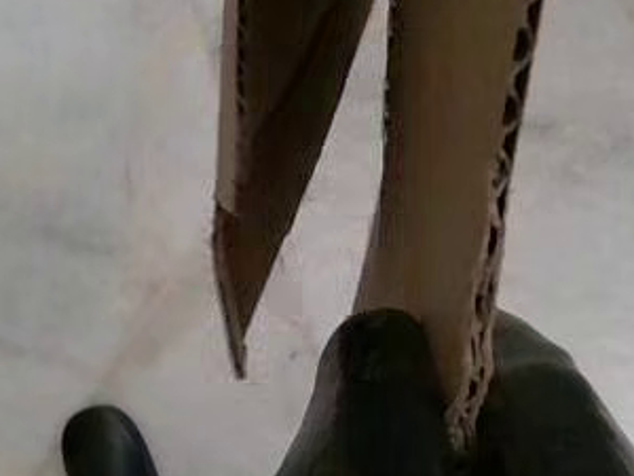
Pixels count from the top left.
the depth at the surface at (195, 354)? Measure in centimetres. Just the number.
69.3

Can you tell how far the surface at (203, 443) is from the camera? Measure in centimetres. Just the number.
68.3

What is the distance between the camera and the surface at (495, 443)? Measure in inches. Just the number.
2.6

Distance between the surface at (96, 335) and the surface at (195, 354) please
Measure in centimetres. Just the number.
8.9

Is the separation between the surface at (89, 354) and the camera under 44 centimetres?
nope

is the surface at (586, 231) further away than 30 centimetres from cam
yep

